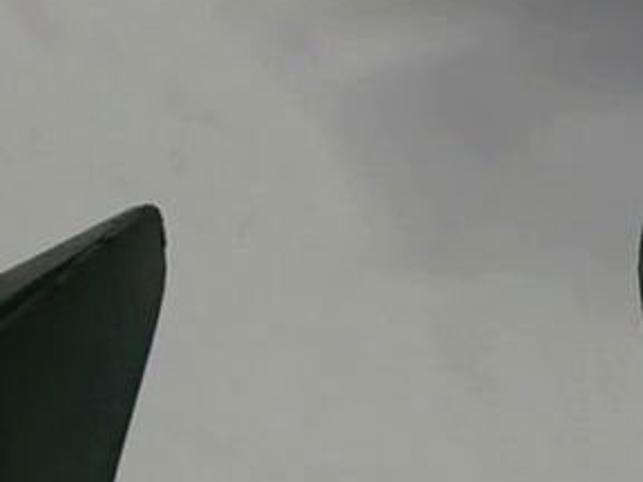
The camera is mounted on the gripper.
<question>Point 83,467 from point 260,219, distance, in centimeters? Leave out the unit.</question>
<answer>10.7</answer>
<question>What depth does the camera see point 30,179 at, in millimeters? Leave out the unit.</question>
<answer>239</answer>
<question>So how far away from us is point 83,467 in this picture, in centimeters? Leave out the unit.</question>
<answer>12.4</answer>
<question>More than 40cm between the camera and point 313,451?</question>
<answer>no</answer>
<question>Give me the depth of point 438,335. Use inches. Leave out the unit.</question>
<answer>8.9</answer>
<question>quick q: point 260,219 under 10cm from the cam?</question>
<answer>no</answer>
